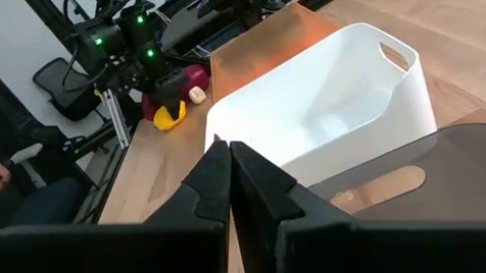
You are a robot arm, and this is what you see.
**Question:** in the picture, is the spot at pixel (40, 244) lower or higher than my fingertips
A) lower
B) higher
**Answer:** A

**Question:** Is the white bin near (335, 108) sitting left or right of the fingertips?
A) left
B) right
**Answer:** B

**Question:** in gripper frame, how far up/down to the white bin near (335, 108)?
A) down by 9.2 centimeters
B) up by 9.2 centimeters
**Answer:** A

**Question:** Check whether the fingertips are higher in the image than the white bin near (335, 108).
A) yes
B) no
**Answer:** B

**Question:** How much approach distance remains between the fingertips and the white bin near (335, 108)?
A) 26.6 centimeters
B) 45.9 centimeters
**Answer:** A

